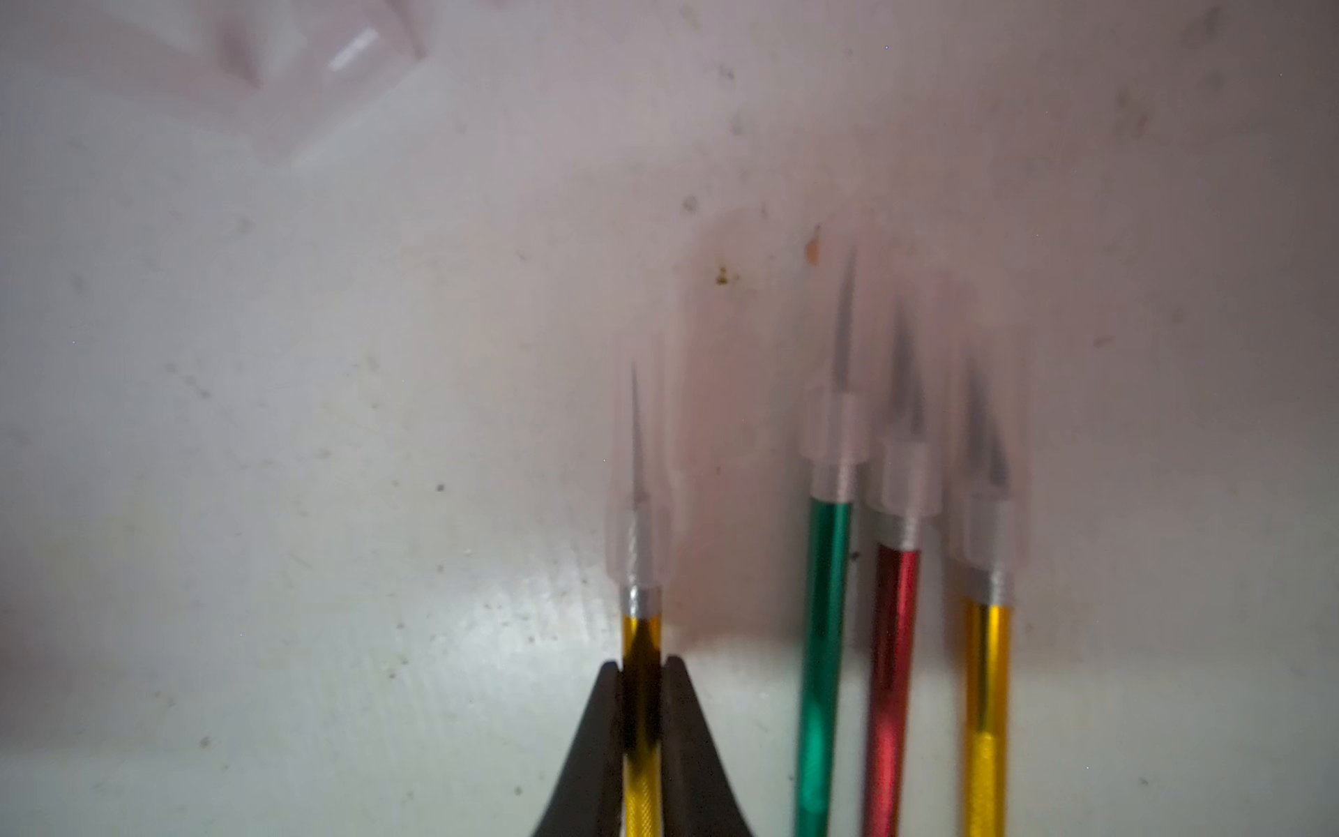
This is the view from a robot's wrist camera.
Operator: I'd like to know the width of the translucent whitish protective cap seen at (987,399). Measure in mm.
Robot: ~16 mm
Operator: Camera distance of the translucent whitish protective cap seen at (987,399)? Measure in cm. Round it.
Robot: ~9 cm
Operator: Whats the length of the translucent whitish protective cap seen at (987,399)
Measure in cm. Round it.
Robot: ~4 cm
